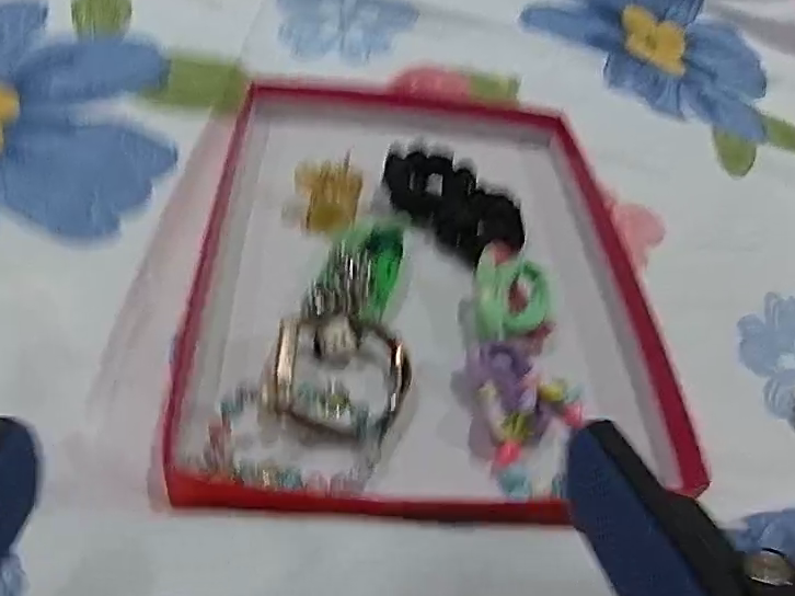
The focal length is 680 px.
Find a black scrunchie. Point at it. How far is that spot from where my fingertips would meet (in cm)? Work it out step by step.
Where the fingertips would meet: at (300, 414), depth ≈ 13.1 cm
Black scrunchie: at (439, 192), depth ≈ 38.5 cm
Forward = object depth - fingertip depth = 38.5 - 13.1 = 25.4 cm
Right of the fingertips ≈ 8.0 cm
Down from the fingertips ≈ -6.1 cm
Straight-line distance = √(forward² + right² + down²) = √(25.4² + 8.0² + (-6.1)²) = 27.3 cm
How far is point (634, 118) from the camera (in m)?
0.481
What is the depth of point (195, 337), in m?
0.283
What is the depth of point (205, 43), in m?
0.480
